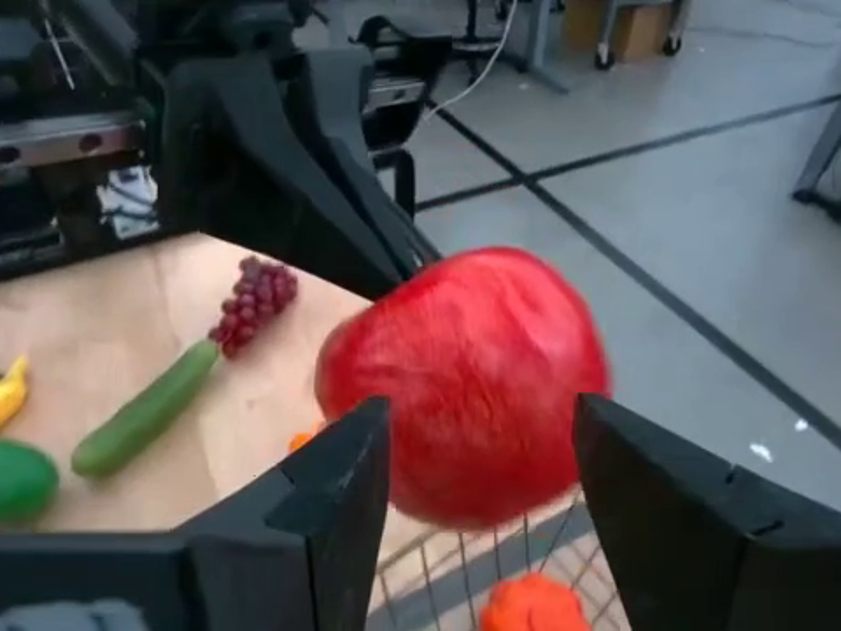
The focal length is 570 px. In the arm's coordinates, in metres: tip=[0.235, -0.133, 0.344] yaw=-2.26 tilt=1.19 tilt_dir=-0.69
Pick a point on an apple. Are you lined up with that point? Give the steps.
Apple: at (465, 381)
Spot straight below the gripper: (470, 507)
Gap right in the picture ≈ -0.002 m
Gap up in the picture ≈ 0.019 m
Picture right, in the arm's axes = (cos(yaw), sin(yaw)) = (cos(-2.26), sin(-2.26)) = (-0.636, -0.772)
Picture up, in the arm's axes = (-sin(yaw), cos(yaw)) = (0.772, -0.636)
Move = gap right · picture right + gap up · picture up = -0.002 · (-0.636, -0.772) + 0.019 · (0.772, -0.636) = (0.016, -0.011) m
Target = tip + move = (0.235, -0.133) + (0.016, -0.011) = (0.251, -0.144) m
Distance to move = √(0.016² + (-0.011)²) = 0.019 m
Lined up (within 0.02 m)? 0.019 < 0.02, so yes
